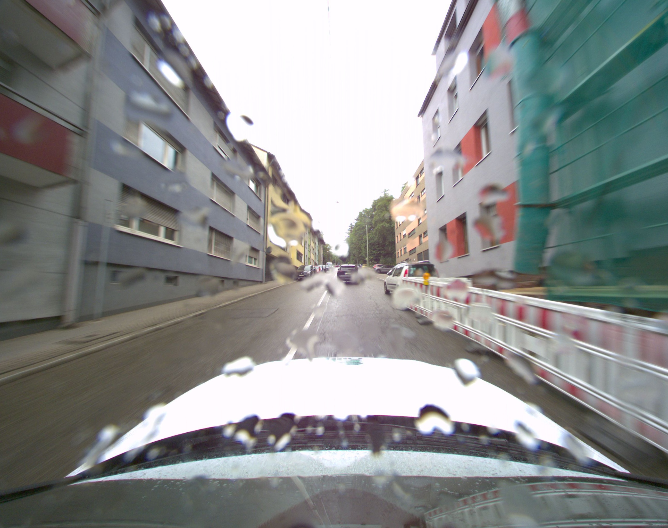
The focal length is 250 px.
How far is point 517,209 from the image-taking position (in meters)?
5.49

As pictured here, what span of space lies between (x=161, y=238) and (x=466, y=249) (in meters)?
12.7

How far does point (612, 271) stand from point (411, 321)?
14.0 ft

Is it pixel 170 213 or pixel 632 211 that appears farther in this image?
pixel 170 213

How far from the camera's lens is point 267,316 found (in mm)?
7541

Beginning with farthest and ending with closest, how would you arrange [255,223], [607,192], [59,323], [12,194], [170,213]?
[255,223]
[170,213]
[59,323]
[12,194]
[607,192]

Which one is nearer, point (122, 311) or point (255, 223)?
point (122, 311)

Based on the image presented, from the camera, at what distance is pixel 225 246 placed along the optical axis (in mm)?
14708

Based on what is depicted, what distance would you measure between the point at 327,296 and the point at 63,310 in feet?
28.6

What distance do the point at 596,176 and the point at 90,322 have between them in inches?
477

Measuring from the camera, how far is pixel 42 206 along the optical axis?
17.9ft

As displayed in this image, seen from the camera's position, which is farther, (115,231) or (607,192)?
(115,231)

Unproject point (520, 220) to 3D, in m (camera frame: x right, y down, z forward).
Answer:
(3.96, -0.91, 5.43)

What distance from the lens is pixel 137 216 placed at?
8317mm

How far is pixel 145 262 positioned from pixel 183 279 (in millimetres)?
2292

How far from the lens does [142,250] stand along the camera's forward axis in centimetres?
827

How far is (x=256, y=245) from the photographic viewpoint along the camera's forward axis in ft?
63.8

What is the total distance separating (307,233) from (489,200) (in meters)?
41.0

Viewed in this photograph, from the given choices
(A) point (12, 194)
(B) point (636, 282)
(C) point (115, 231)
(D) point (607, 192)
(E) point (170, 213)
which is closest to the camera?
(D) point (607, 192)

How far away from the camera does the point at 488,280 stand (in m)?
9.17

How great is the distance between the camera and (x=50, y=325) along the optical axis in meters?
5.63

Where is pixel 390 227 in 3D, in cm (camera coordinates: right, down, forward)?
(1127, -747, 5465)

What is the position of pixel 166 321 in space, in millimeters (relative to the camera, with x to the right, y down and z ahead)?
(-4741, 1588, 6880)
